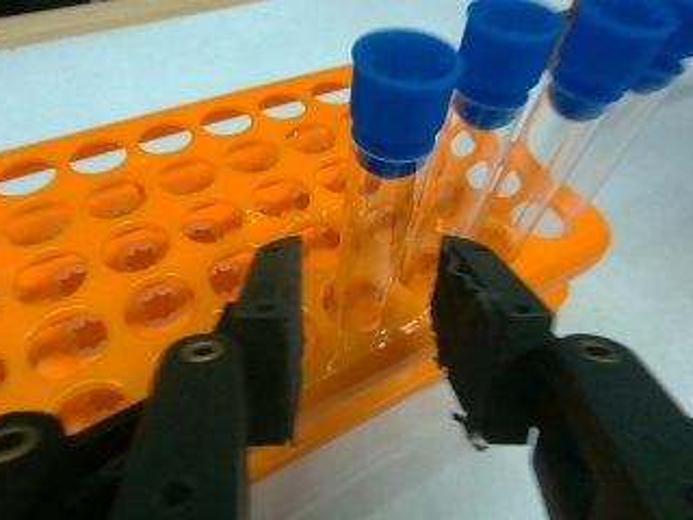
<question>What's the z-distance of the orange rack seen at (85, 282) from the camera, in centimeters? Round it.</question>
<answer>around 12 centimeters</answer>
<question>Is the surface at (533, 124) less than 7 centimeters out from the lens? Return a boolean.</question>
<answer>false</answer>
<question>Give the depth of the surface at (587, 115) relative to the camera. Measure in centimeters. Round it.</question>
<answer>around 10 centimeters</answer>
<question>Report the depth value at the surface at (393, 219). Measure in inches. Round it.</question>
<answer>around 4 inches</answer>
